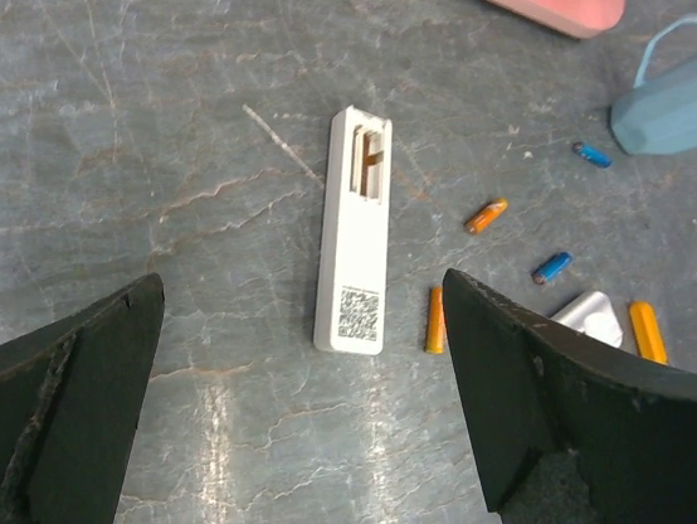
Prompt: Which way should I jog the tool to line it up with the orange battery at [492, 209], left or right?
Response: Right

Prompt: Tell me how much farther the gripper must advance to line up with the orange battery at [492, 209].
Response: Around 16.1 centimeters

